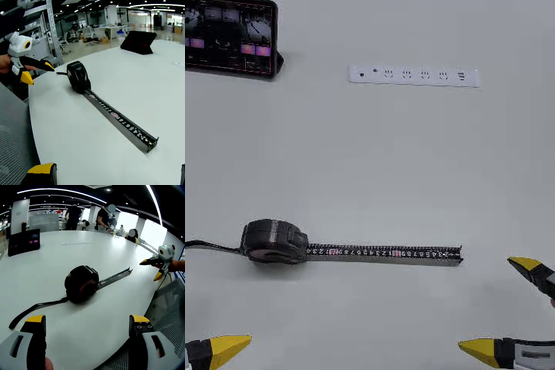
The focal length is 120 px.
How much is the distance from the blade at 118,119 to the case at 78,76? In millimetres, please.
178
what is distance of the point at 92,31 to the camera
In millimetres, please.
4590
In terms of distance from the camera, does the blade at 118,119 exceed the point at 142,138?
Yes
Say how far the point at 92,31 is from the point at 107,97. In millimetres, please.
4987
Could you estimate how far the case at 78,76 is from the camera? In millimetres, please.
344
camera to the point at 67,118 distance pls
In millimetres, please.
285
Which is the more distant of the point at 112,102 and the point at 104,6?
point at 104,6
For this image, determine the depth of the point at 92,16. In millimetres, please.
5571
